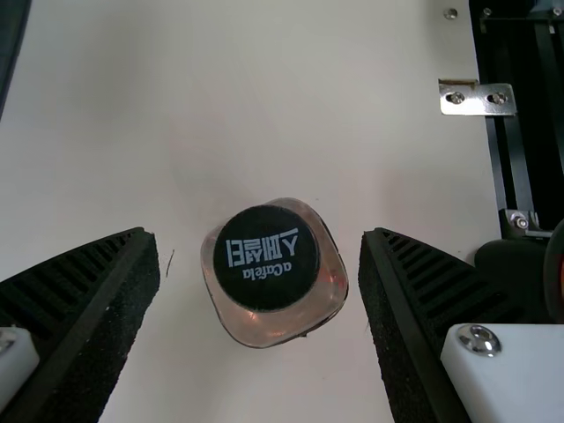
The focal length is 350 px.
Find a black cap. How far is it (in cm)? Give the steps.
Pixel: (267, 251)
Edge pixels: (218, 282), (313, 234)
Size in the image = √((313 - 218)² + (282 - 234)²) = 106 px
True size ≈ 3.7 cm
Distance = focal length × true size / size in the image = 350 × 3.7 / 106 = 12.2 cm
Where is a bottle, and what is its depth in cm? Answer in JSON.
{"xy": [273, 268], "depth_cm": 12.1}
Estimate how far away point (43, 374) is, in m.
0.064
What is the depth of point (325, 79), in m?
0.330
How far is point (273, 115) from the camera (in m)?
0.320
